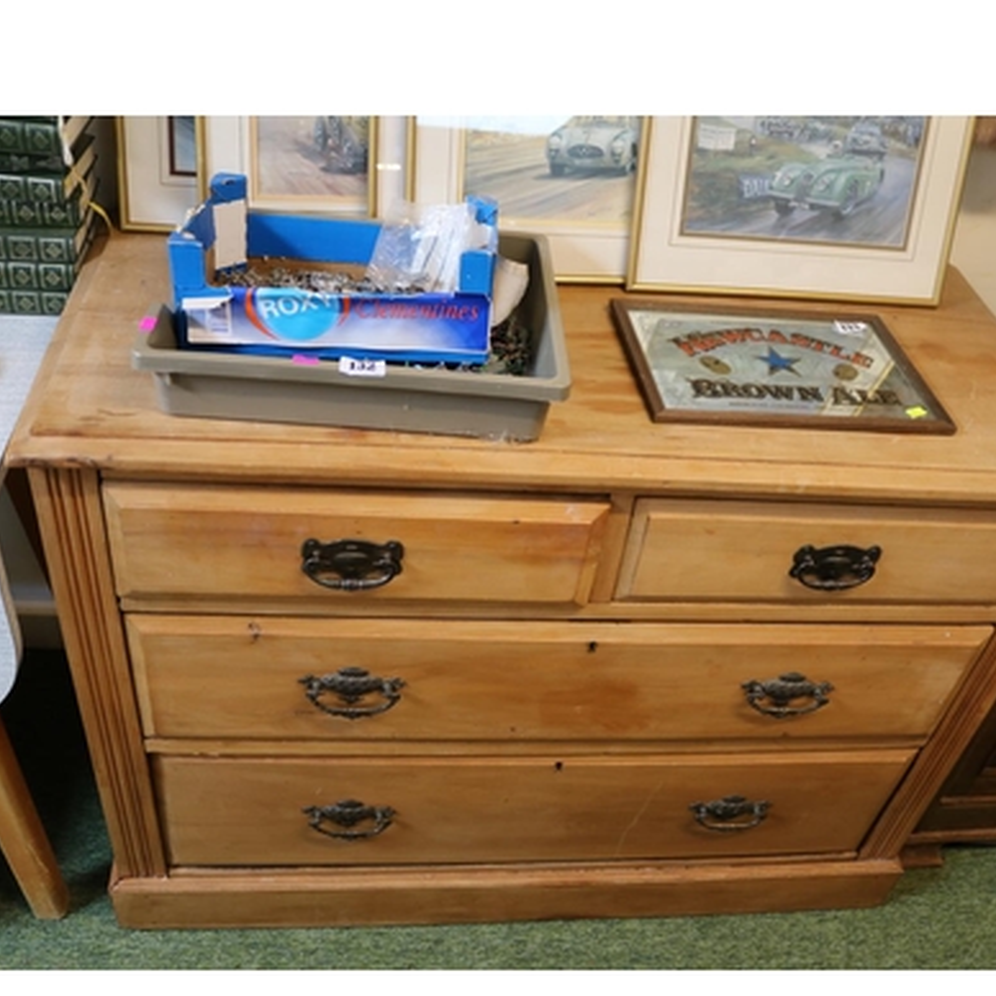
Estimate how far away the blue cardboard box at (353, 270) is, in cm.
109.5
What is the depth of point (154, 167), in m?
1.357
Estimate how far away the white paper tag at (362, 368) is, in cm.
107.4
